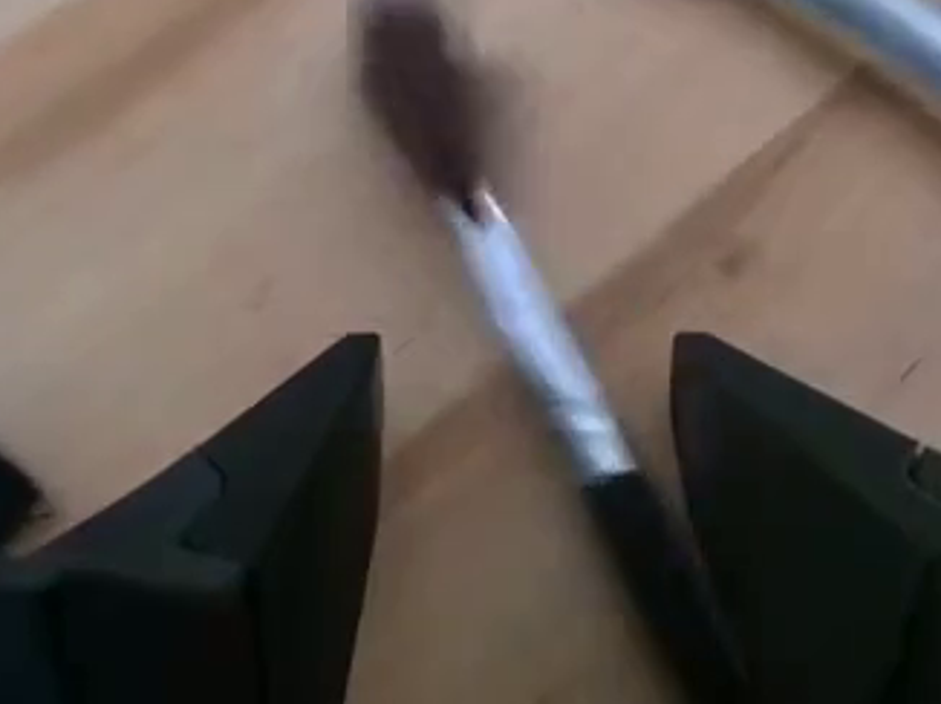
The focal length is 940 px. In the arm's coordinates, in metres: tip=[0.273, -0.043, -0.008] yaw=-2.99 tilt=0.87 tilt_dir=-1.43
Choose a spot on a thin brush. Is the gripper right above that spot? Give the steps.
Thin brush: at (497, 255)
Going straight down, the gripper lands at: (532, 382)
Offset right in the image ≈ -0.004 m
Offset up in the image ≈ 0.016 m
Image right, in the arm's axes = (cos(yaw), sin(yaw)) = (cos(-2.99), sin(-2.99)) = (-0.989, -0.151)
Image up, in the arm's axes = (-sin(yaw), cos(yaw)) = (0.151, -0.989)
Move = offset right · image right + offset up · image up = -0.004 · (-0.989, -0.151) + 0.016 · (0.151, -0.989) = (0.006, -0.015) m
New position = tip + move = (0.273, -0.043) + (0.006, -0.015) = (0.279, -0.058) m
Length of the move = √(0.006² + (-0.015)²) = 0.016 m
Lined up (within 0.02 m)? 0.016 < 0.02, so yes
